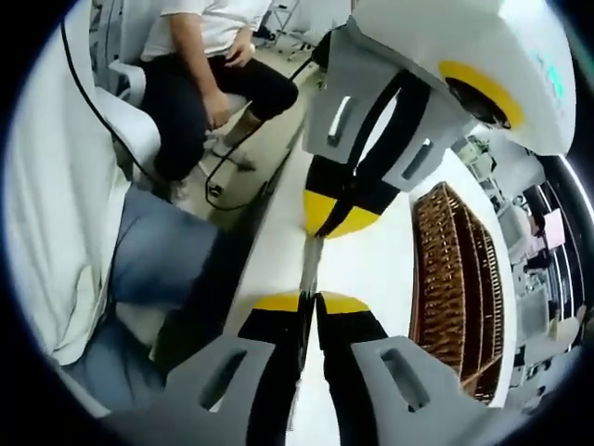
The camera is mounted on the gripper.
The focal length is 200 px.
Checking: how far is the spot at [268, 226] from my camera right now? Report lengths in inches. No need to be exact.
The camera is 6 in from the spot at [268, 226].
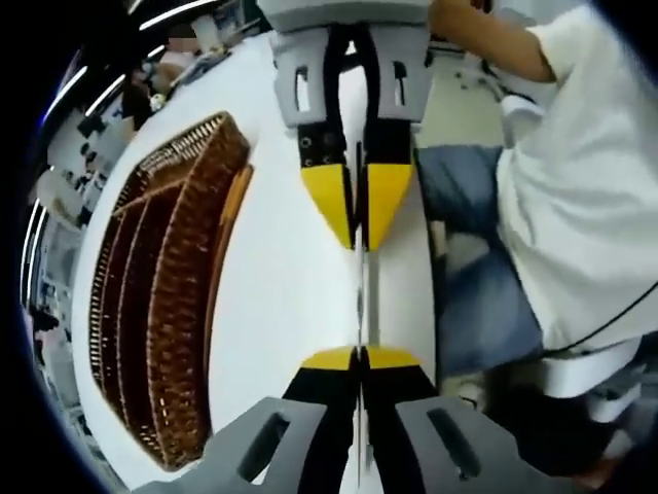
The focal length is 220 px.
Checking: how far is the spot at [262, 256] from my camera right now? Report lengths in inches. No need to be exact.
The camera is 6 in from the spot at [262, 256].
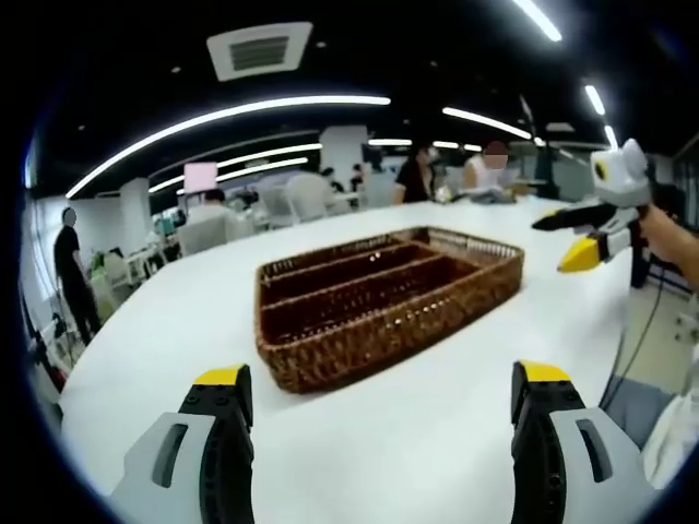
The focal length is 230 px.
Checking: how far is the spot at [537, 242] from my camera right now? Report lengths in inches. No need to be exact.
The camera is 18 in from the spot at [537, 242].
